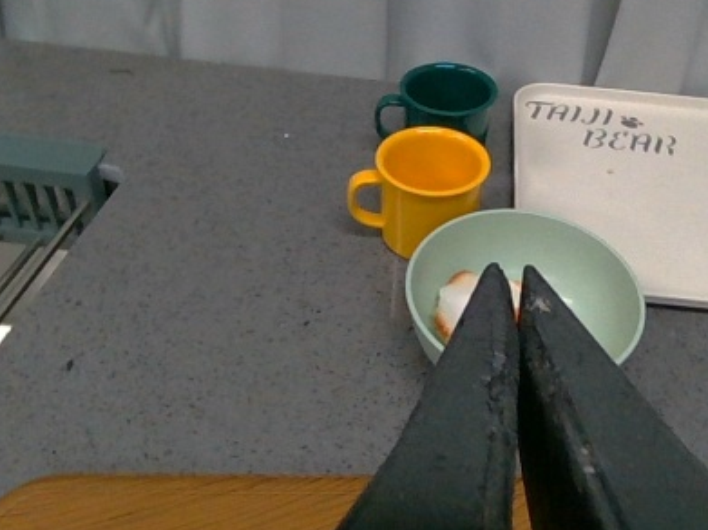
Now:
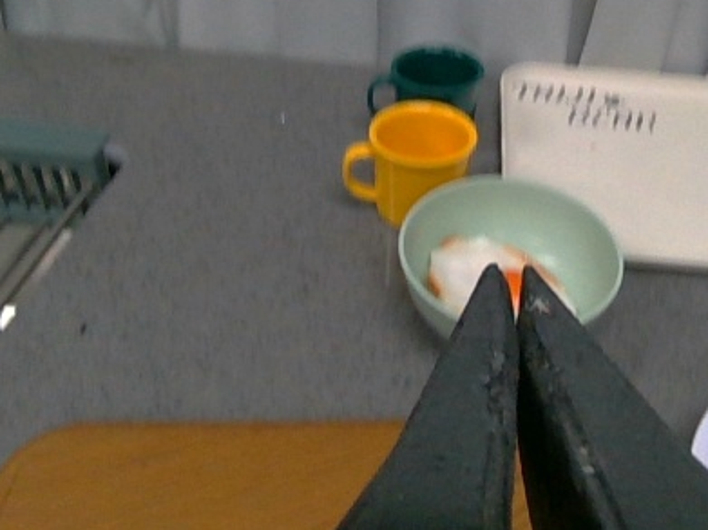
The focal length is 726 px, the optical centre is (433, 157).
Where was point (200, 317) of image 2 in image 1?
[194, 354]
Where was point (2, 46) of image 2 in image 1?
out of view
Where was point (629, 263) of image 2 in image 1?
[649, 302]
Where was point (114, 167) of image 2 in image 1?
[110, 185]
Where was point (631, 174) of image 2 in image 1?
[650, 203]
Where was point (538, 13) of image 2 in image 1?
[554, 30]
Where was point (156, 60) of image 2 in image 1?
[157, 72]
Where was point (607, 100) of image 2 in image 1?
[624, 123]
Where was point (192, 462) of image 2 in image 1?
[180, 521]
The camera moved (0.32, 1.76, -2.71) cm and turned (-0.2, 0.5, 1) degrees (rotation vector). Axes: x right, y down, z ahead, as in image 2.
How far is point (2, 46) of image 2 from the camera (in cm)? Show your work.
In image 1: out of view, so can't triangulate
Depth ≈ 75.0 cm
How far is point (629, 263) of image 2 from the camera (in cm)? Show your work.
In image 1: (649, 302)
Lens distortion: small
Corrected for the turn = (649, 302) rotated by (0.2, -0.5, -1) degrees = (644, 295)
Disparity in y = 295 - 263 = 32 px
Pixels from centre = 295 - 157 = 138 px
Depth = (focal length × move down - pixels from centre × move ahead) / disparity = (726 × 1.76 - 138 × (-2.71)) / 32 = (1277.76 - (-373.98)) / 32 = 1651.74 / 32 = 51.6 cm
